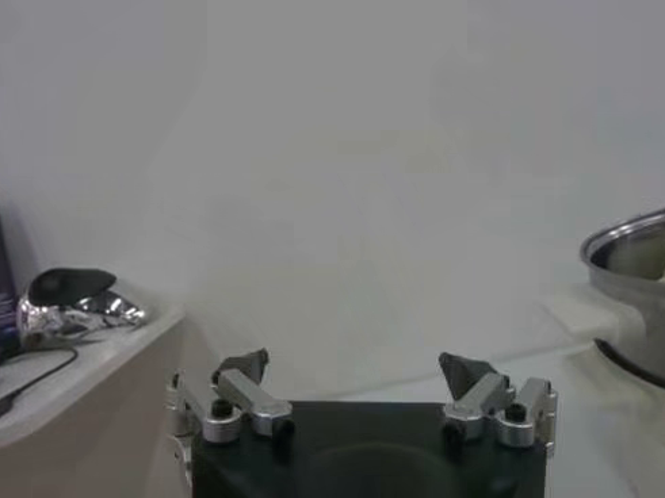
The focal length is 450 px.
distance from camera to the point at (65, 83) ... 67.4 cm
Euclidean distance the point at (495, 115) to the point at (244, 117) ... 35.8 cm
the point at (243, 263) range from camera ... 69.1 cm
range to the point at (244, 117) ... 65.4 cm
the point at (134, 253) depth from viewpoint ... 70.6 cm
direct distance the point at (243, 263)–the point at (134, 253) ... 17.5 cm
